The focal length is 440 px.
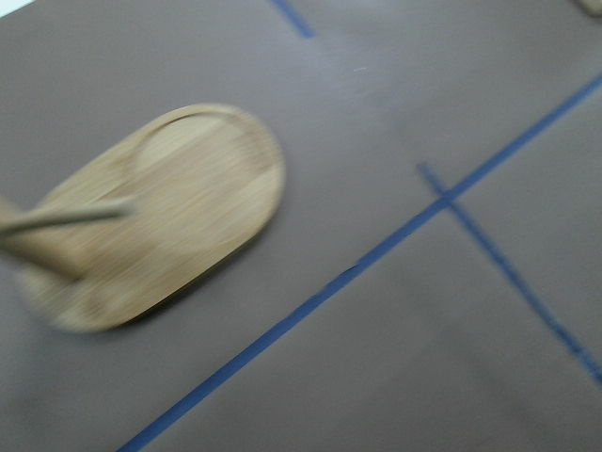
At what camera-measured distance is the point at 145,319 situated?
1.175 feet

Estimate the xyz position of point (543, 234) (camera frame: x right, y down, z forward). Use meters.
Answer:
(0.211, 0.005, 0.382)

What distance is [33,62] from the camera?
42.0cm

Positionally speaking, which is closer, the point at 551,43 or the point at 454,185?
the point at 454,185

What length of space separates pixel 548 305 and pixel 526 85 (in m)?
0.210

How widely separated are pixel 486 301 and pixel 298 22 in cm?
31.8

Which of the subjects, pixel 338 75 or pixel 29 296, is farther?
pixel 338 75

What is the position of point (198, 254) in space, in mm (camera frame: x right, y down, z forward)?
(-86, 22, 366)

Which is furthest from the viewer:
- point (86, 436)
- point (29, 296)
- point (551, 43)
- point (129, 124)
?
point (551, 43)

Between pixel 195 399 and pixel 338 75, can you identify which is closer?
pixel 195 399

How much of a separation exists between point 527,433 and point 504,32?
0.369 m

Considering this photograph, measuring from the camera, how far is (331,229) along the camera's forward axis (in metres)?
0.379

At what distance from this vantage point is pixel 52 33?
0.429 metres

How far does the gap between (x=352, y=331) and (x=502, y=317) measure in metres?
0.126

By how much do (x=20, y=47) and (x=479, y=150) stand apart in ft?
1.477

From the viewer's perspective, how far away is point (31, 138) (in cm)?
39.7

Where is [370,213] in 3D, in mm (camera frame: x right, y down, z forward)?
(60, -13, 384)

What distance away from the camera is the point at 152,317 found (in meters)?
0.359

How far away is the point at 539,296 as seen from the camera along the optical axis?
0.367 meters

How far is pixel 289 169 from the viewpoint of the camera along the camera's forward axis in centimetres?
39.1

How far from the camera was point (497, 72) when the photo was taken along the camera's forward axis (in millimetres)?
424

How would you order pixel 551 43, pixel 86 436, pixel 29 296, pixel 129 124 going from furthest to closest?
pixel 551 43, pixel 129 124, pixel 29 296, pixel 86 436

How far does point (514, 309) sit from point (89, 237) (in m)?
0.361
